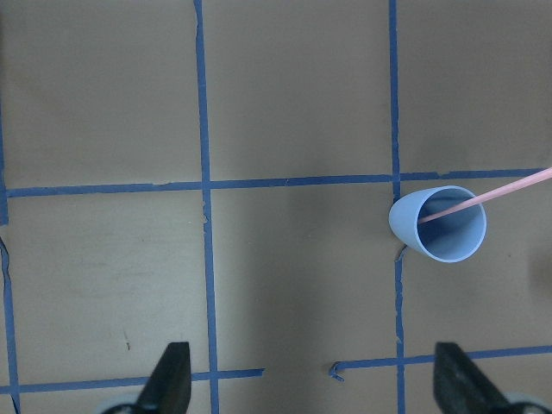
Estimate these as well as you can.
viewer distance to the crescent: Crescent not found.
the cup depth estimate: 0.489 m.
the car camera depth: Not visible.
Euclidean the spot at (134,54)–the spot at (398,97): 0.327 m.
